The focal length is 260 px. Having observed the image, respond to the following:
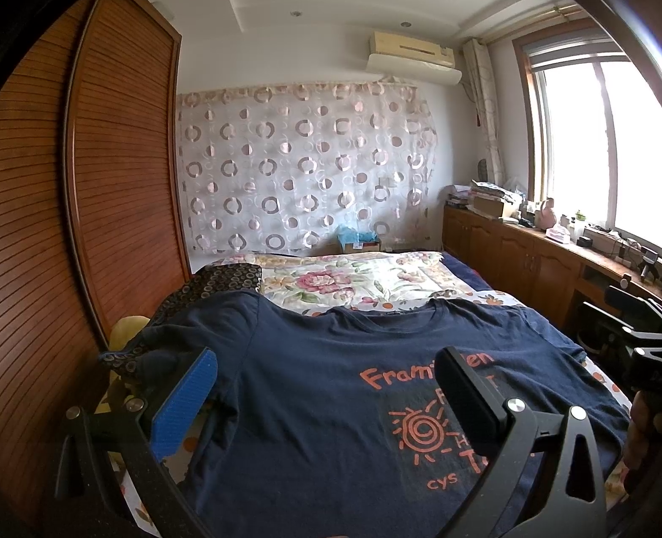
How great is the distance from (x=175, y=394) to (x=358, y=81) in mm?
2304

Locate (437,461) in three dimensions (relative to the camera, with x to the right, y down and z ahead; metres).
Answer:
(0.099, 0.173, 0.176)

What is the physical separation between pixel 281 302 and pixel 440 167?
6.163ft

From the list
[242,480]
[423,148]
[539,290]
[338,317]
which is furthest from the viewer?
[423,148]

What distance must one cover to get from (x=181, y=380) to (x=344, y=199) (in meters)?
2.075

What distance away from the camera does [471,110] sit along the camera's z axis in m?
1.874

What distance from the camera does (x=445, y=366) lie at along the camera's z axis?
3.68 inches

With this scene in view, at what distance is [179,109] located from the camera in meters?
1.576

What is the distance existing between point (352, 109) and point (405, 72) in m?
0.597

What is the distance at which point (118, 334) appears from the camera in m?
0.417

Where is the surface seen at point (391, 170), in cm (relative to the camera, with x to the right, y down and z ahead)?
(50.4, -81.0, 201.7)

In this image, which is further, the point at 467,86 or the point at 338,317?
the point at 467,86

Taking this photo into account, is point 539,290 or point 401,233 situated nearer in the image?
point 539,290

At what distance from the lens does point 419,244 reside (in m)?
2.238

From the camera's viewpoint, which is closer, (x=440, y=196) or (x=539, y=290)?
(x=539, y=290)

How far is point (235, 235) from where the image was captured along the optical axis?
6.595ft

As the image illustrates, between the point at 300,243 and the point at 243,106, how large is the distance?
122.6 cm

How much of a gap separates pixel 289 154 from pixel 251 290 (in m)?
1.764

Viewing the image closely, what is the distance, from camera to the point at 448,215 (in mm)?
2126

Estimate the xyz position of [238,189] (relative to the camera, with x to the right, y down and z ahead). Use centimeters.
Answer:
(-71.9, -62.3, 189.5)

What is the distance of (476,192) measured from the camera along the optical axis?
172.7 cm

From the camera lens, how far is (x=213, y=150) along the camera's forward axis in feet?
5.751

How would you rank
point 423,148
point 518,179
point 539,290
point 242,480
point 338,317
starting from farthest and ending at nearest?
point 423,148 → point 518,179 → point 539,290 → point 338,317 → point 242,480
